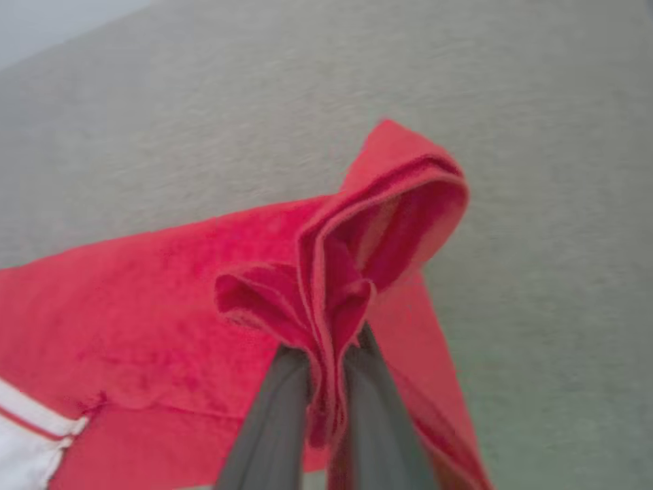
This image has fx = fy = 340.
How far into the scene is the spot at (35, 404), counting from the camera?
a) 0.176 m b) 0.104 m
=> a
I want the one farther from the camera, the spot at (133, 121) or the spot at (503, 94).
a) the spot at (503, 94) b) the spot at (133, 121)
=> b
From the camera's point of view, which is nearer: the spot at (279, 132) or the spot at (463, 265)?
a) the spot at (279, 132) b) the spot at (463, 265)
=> b
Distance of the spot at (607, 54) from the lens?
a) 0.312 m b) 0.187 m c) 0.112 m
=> b
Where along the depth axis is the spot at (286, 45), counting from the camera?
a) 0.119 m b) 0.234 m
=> b
